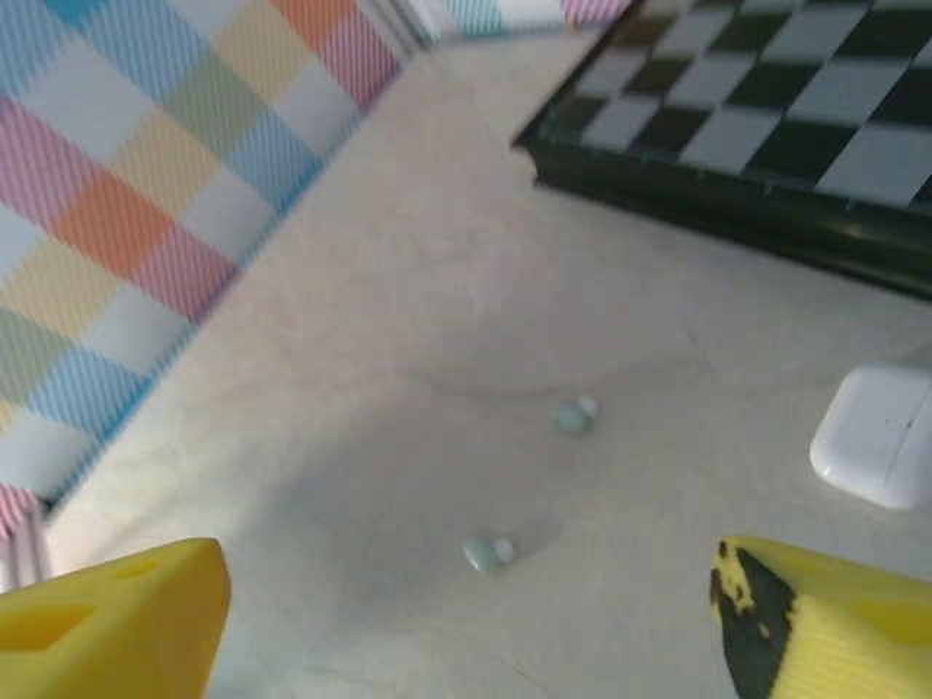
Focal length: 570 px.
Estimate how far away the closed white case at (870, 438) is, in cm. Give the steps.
Real size ≈ 5.7 cm
Endpoints: (870, 366), (870, 501)
Apparent size = 501 - 366 = 135 px
Distance = focal length · real size / apparent size = 570 · 5.7 / 135 = 24.1 cm
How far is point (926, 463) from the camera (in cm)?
21.5
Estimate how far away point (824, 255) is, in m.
0.287
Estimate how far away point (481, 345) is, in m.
0.399
